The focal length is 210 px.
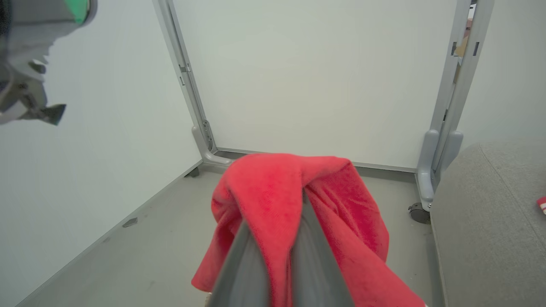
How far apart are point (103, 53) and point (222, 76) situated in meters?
0.416

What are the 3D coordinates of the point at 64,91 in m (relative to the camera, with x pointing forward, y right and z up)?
(0.540, -0.556, 0.165)

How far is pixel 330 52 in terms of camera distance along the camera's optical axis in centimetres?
69.3

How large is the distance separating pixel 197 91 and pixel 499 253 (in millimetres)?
1078

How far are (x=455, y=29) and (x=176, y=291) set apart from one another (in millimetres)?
1055

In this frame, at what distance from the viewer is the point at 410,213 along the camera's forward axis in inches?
25.76

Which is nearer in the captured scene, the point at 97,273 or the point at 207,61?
the point at 97,273

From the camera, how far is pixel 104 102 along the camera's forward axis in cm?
62.9

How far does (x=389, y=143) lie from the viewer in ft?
2.494

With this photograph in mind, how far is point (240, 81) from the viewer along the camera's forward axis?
883mm

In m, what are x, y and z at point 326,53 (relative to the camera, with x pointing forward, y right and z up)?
(0.700, 0.186, 0.336)

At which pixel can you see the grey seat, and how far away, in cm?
(482, 222), 31.1 cm

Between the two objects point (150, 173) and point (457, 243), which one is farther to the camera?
point (150, 173)

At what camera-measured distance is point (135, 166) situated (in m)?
0.738

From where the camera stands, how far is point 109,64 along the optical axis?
0.630m

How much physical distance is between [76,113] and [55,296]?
1.856ft

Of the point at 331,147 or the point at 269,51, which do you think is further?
the point at 331,147

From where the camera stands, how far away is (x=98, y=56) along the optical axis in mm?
601
